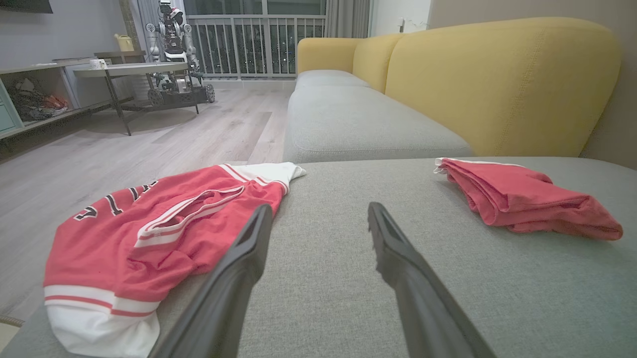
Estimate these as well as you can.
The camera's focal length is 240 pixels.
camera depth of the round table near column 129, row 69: 169 cm
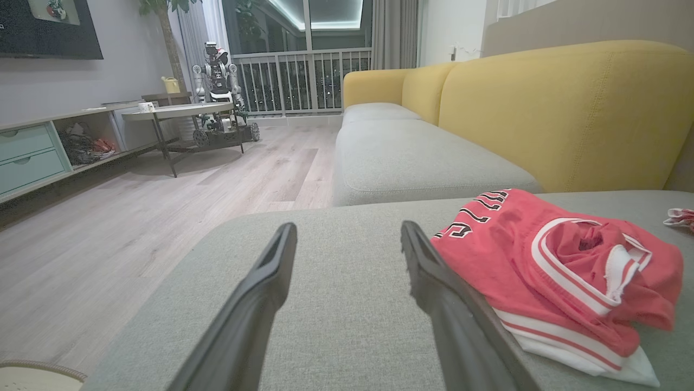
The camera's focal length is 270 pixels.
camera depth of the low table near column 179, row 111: 186 cm
